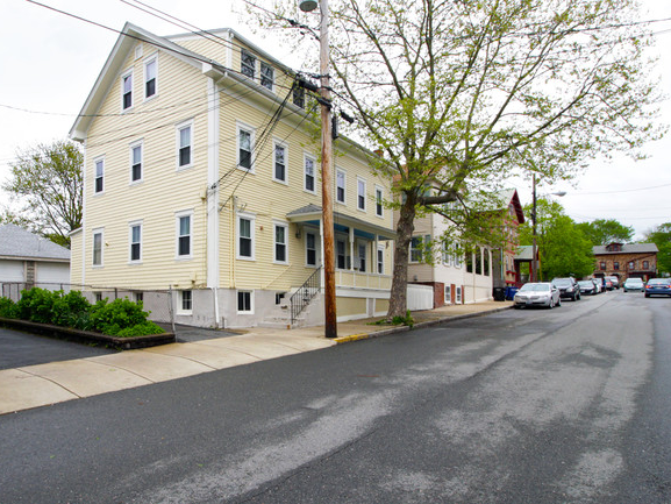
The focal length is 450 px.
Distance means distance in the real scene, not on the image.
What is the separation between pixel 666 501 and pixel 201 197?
14282mm

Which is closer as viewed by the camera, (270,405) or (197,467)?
(197,467)

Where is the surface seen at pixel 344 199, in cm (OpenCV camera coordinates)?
(45, -259, 2211)

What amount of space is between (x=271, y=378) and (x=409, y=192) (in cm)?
1049

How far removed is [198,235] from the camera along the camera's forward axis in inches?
600

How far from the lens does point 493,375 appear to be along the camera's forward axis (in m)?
7.58

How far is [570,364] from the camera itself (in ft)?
27.9

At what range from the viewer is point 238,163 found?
16.0 m

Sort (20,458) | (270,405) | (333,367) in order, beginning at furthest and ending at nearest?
(333,367) → (270,405) → (20,458)

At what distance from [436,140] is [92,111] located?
15.4 meters

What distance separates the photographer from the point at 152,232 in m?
16.8

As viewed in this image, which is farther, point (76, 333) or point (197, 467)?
point (76, 333)

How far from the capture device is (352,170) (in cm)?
2309

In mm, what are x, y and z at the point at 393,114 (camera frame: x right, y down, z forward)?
(1741, -4127, 13488)

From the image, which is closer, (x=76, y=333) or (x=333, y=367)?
(x=333, y=367)

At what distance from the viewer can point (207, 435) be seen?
4.73 m

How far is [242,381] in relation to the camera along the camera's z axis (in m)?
7.40

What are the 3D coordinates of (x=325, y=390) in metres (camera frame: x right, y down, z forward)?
(-0.16, 2.06, 6.65)

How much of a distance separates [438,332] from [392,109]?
7.13 metres

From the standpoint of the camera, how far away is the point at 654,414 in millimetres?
5384

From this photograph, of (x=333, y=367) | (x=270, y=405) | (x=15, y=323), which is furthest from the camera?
(x=15, y=323)

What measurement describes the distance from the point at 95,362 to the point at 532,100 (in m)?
15.1

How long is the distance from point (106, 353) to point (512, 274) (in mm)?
42231
